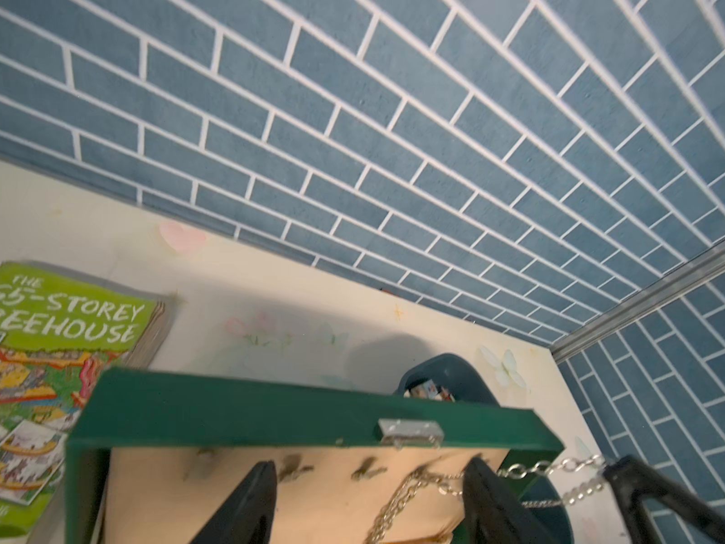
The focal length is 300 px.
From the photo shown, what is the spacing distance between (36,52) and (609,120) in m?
0.609

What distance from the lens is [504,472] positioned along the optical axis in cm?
17.5

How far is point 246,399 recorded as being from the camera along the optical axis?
0.112 meters

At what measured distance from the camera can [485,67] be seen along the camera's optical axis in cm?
33.4

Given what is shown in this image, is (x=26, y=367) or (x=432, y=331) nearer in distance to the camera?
(x=26, y=367)

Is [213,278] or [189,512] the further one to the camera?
[213,278]

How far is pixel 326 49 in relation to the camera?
1.008 ft

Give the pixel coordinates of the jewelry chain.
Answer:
(546, 468)

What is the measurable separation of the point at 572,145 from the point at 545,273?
24.3cm

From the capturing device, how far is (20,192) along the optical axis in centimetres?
33.0

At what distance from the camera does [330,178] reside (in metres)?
0.402

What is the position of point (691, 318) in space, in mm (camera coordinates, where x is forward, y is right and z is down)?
(559, 624, 83)

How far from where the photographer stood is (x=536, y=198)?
18.01 inches

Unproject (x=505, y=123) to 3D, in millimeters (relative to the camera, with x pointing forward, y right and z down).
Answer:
(378, 174, -167)

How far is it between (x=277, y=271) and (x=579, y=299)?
2.022 feet

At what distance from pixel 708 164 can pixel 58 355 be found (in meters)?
0.777

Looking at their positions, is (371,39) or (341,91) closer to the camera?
(371,39)

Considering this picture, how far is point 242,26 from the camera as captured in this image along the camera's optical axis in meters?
0.288
